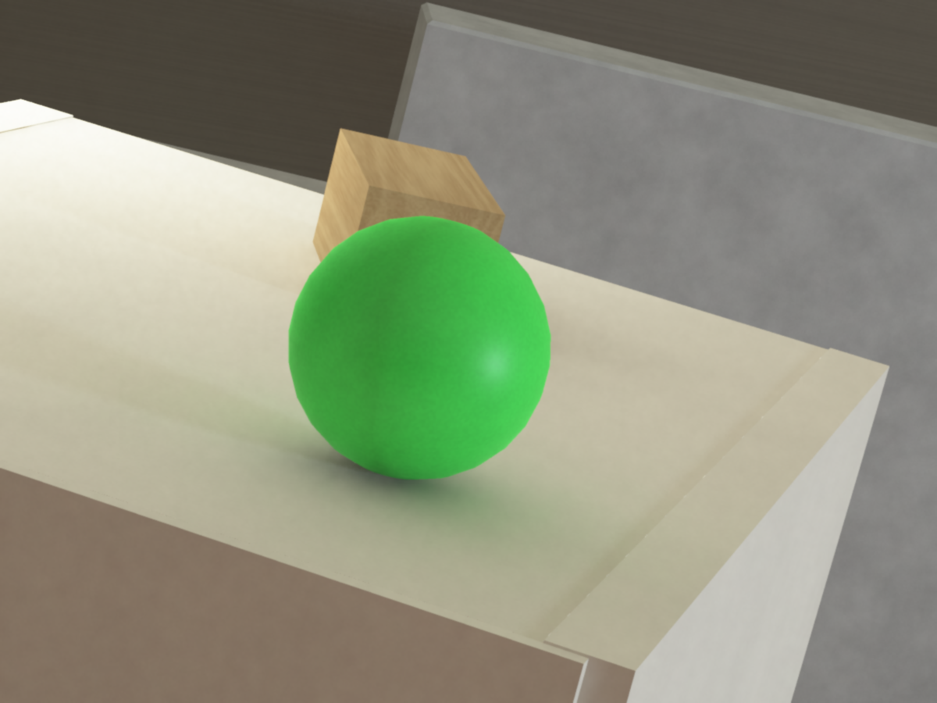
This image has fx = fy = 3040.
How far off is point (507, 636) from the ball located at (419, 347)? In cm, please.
6.7cm
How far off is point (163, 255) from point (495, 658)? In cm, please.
22.3cm
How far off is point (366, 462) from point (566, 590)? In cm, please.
5.1cm
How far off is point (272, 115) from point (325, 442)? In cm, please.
295.8cm
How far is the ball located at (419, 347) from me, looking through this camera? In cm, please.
I'd estimate 53.4cm.
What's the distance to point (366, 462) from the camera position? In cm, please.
Somewhere near 55.0cm.
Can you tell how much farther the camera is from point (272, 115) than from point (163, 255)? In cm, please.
Around 282.2cm deeper.
